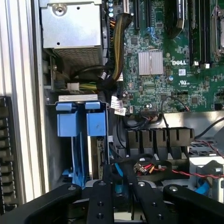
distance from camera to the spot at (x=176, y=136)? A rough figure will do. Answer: Approx. 0.28 meters.
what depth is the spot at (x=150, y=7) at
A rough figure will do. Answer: Approx. 0.34 meters.
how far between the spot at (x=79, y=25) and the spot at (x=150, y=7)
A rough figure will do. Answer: Approx. 0.21 meters.
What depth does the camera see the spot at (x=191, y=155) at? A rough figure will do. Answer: Approx. 0.29 meters.
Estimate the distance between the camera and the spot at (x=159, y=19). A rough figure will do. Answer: Approx. 0.34 meters.
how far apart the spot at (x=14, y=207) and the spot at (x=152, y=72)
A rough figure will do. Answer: Approx. 0.37 meters.
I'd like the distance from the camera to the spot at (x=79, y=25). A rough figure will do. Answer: Approx. 0.20 meters.
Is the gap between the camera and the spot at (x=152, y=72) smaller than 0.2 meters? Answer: No.
